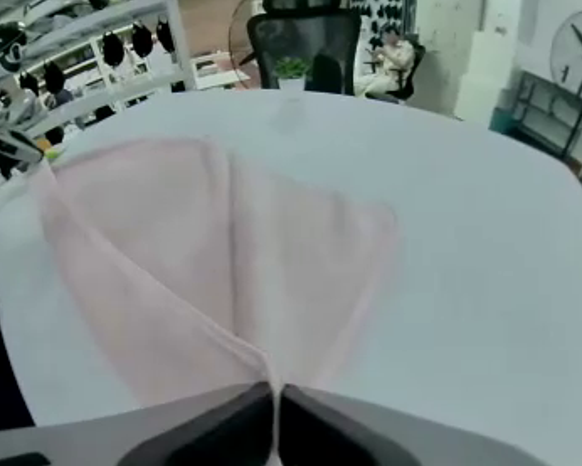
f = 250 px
<question>What's the z-distance of the spot at pixel column 434, row 135 from the camera? Report lengths in centimetres.</question>
<answer>37.6</answer>
<question>please estimate depth for the spot at pixel column 288, row 212
Report lengths in centimetres.</question>
<answer>24.6</answer>
<question>Please report the distance between the lens and the spot at pixel column 39, row 243. Report lengths in centimetres.</question>
<answer>25.2</answer>
<question>Which has more distance from the camera: the spot at pixel column 402, row 409 or the spot at pixel column 448, row 357?</question>
<answer>spot at pixel column 448, row 357</answer>
<question>Is the spot at pixel column 460, row 81 farther from the camera than the spot at pixel column 433, row 96, or is it the other way around?</question>
<answer>spot at pixel column 433, row 96</answer>
